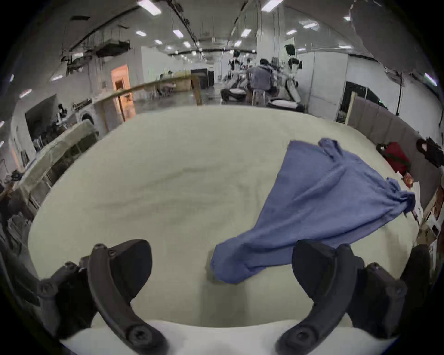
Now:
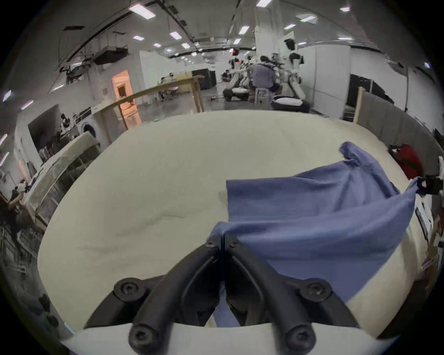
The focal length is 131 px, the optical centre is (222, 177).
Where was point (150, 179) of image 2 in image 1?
[162, 153]
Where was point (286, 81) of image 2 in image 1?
[283, 85]
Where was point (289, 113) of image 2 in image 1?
[284, 112]
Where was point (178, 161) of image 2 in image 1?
[187, 140]
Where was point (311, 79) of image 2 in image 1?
[307, 84]
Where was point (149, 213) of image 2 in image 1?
[164, 175]
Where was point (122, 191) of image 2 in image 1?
[133, 162]
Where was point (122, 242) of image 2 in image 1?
[135, 200]
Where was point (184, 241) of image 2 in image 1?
[199, 193]
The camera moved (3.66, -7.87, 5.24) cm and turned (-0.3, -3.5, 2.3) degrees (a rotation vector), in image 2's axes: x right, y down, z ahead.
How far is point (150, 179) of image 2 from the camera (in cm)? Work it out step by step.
Same point in image 1: (162, 153)
Lens distortion: too large to triangulate
Depth ≈ 33.7 cm
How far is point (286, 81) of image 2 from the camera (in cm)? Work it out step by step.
Same point in image 1: (283, 85)
Lens distortion: too large to triangulate
Depth ≈ 182.4 cm
